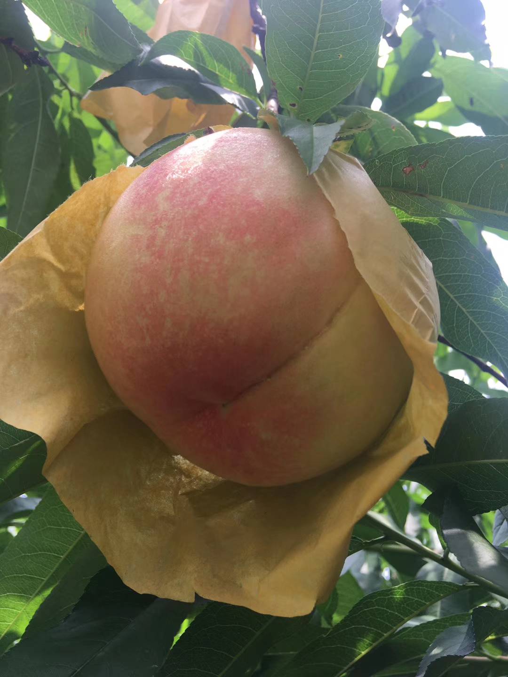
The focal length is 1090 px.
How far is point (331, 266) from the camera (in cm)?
28.7
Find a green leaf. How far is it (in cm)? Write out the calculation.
Location: (174, 84)
Edge pixels: (98, 81), (252, 101)
Span in the image = sqrt((252 - 98)**2 + (101 - 81)**2) = 155 px
Physical span ~ 5.5 cm
Depth = focal length * physical span / span in the image = 1090 * 5.5 / 155 = 38.7 cm
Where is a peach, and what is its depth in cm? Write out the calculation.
Location: (242, 315)
Edge pixels: (158, 161), (326, 469)
Span in the image = sqrt((326 - 158)**2 + (469 - 161)**2) = 351 px
Physical span ~ 9.4 cm
Depth = focal length * physical span / span in the image = 1090 * 9.4 / 351 = 29.2 cm
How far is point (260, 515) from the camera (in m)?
0.322
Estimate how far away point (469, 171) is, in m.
0.331
